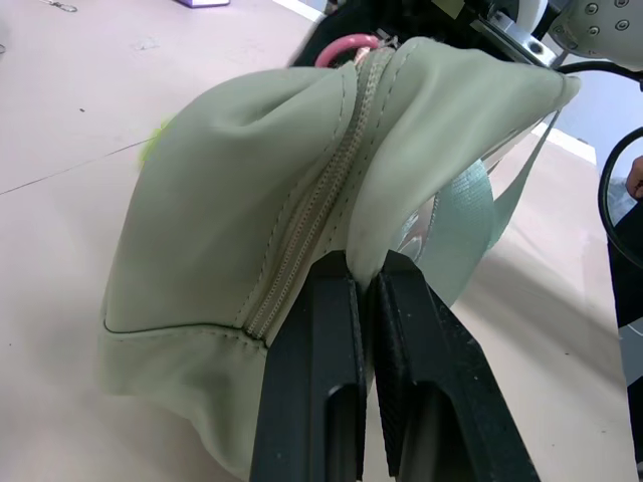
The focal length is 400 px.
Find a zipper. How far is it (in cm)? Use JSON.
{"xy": [306, 223], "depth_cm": 10.0}
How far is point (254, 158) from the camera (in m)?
0.089
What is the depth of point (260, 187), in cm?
9.4
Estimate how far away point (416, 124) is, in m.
0.086
